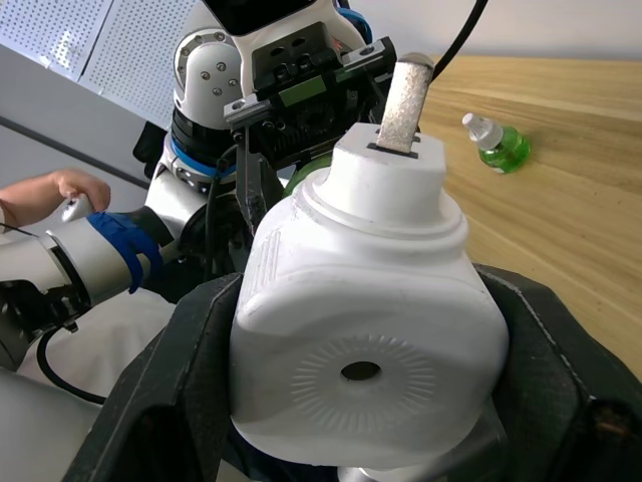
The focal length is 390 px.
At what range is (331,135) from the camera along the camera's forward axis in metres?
0.18

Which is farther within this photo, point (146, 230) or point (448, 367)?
point (146, 230)

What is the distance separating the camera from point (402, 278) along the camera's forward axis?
0.225 feet

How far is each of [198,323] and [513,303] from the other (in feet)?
0.20

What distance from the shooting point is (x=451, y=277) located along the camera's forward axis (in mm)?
72

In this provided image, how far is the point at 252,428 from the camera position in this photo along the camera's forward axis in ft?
0.28

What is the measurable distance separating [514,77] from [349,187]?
0.51m

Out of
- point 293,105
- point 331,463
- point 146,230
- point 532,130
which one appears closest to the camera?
point 331,463

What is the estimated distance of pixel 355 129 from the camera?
8.5cm

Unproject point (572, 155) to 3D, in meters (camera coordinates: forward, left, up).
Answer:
(0.371, -0.240, 0.080)

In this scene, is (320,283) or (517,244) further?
(517,244)

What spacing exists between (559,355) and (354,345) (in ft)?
0.11

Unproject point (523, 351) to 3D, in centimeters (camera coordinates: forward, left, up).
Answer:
(7.2, -3.7, -2.1)

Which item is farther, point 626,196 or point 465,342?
point 626,196

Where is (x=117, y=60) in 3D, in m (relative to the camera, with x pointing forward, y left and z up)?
(1.296, 0.685, 0.597)

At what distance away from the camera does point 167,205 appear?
31.5 cm

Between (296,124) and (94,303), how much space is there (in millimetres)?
216

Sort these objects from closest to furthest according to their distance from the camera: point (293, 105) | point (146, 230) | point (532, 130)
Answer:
point (293, 105), point (146, 230), point (532, 130)

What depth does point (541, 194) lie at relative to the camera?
379 mm

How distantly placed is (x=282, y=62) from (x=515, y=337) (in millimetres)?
142

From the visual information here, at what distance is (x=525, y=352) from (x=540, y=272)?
0.32 m

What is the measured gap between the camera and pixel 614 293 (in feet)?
0.96

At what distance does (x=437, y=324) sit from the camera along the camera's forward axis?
7.0 centimetres
